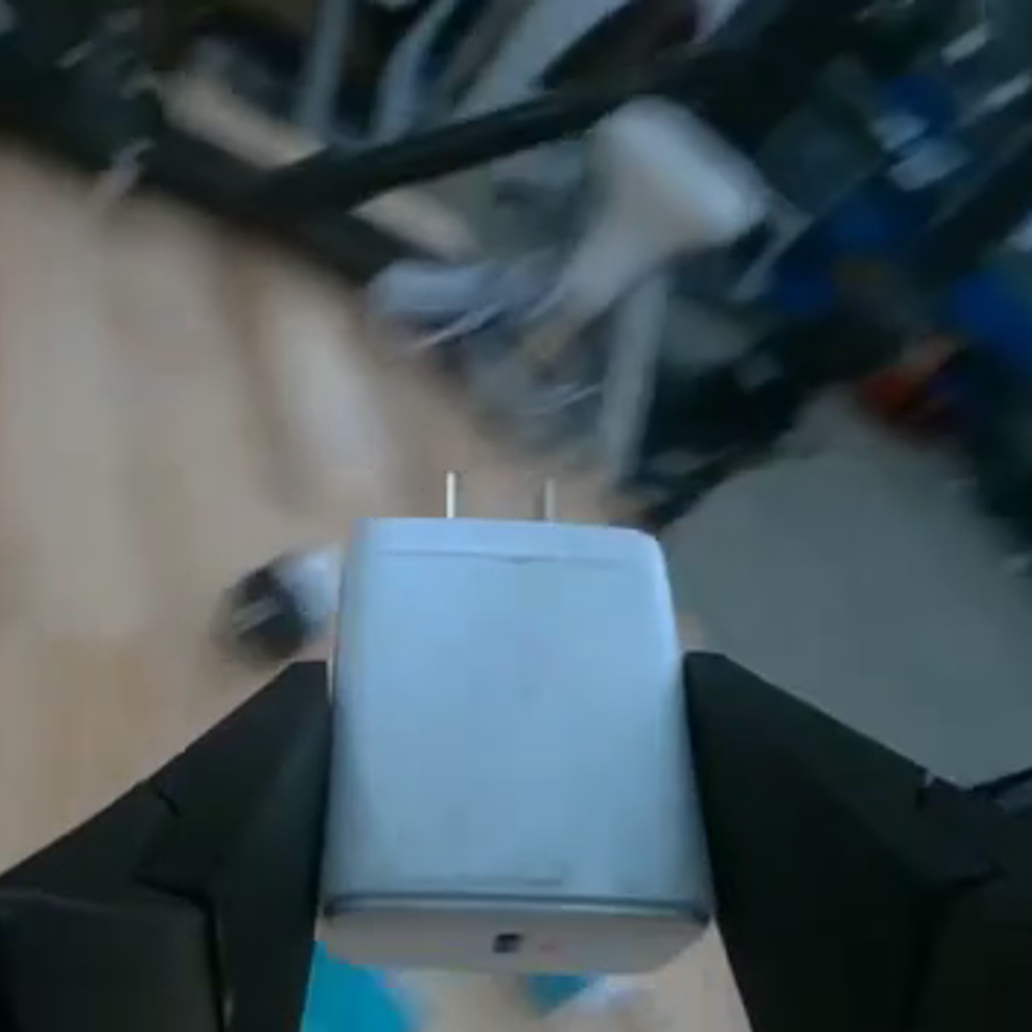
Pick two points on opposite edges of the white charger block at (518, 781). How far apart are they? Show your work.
Physical size ≈ 4.8 cm
Endpoints: (513, 972), (527, 525)
Apparent size = sqrt((527 - 513)^2 + (972 - 525)^2) = 447 px
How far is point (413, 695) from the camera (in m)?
0.10
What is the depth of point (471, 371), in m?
0.55
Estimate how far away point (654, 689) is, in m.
0.10
